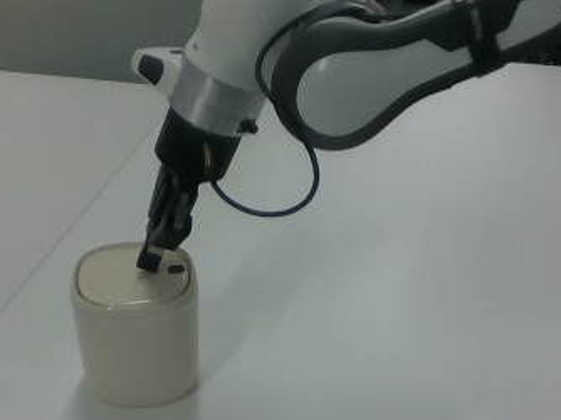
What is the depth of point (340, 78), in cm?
78.8
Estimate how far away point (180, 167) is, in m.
0.952
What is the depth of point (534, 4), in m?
0.762
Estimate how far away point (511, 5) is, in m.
0.764
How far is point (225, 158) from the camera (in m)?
0.956
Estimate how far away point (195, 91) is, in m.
0.908
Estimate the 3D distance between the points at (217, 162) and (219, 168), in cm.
0.9
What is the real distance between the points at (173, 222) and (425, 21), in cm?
29.7
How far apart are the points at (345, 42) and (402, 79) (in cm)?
5.3
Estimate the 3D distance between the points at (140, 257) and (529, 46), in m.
0.427
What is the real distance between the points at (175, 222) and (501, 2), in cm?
34.3
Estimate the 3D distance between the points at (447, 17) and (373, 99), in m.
0.080
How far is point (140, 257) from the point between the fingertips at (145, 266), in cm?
1.7
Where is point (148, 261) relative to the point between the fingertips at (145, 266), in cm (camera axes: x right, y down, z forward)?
0.4, -0.4, -2.0
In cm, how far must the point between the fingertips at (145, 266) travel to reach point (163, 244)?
5.9
